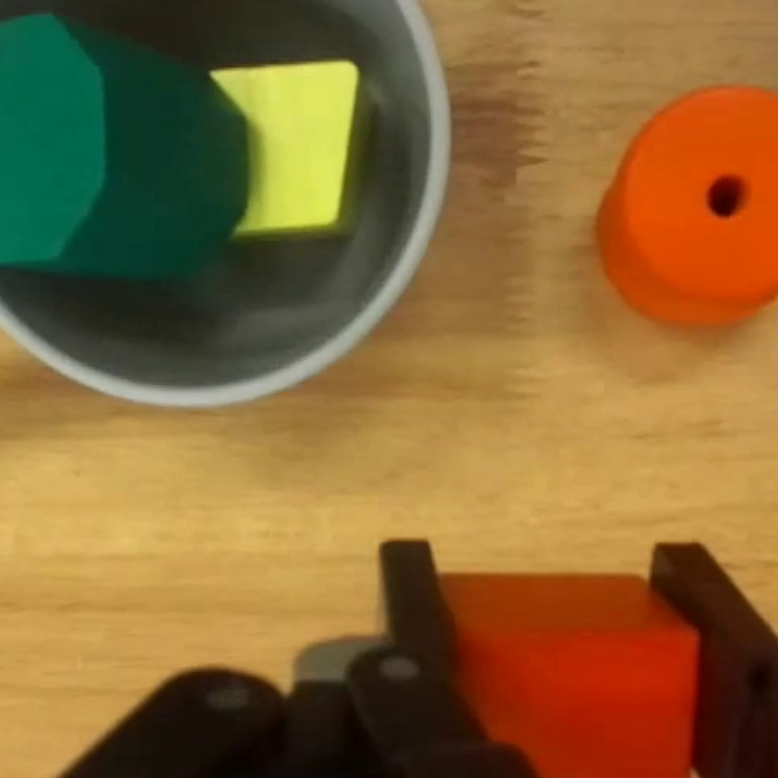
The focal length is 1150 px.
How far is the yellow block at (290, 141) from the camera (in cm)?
20.1
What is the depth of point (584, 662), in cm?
14.3
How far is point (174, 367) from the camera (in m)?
0.21
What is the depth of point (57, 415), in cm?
25.6
